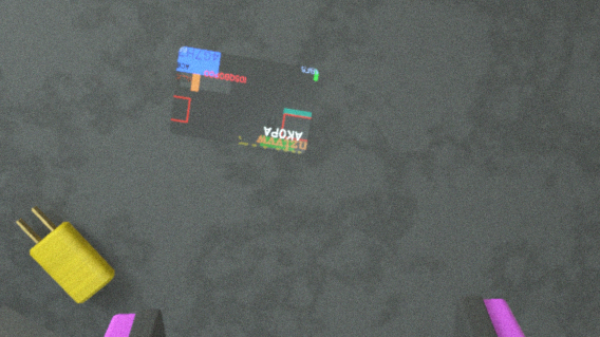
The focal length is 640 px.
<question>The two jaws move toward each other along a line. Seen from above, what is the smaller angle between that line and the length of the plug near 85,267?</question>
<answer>54 deg</answer>
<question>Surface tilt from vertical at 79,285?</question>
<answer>90 deg</answer>
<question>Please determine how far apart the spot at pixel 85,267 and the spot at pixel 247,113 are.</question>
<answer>140 mm</answer>
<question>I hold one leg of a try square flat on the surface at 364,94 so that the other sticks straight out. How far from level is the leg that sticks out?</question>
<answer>90 deg</answer>
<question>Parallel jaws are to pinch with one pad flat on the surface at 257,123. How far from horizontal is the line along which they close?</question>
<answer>90 deg</answer>
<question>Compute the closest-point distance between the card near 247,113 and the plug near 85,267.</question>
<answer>86 mm</answer>
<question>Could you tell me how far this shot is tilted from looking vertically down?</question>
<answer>12 deg</answer>
